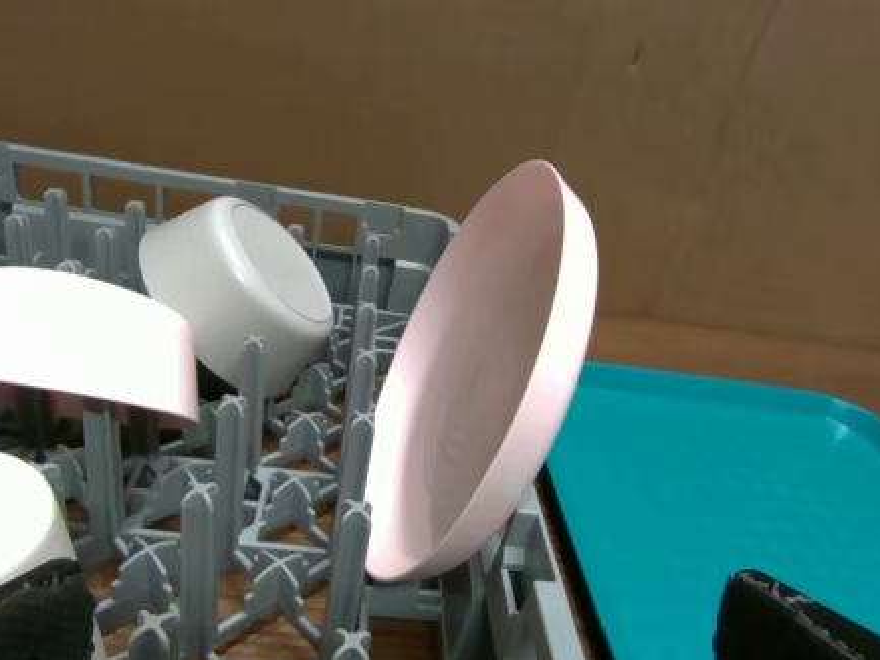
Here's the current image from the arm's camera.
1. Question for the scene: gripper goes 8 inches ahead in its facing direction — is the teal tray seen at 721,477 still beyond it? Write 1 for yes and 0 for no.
1
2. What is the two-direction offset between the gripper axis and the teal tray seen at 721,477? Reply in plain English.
The sideways and vertical offset from the gripper's axis to the teal tray seen at 721,477 is 8.2 inches to the right and 7.3 inches down.
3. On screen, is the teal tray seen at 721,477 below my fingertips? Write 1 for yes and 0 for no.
0.
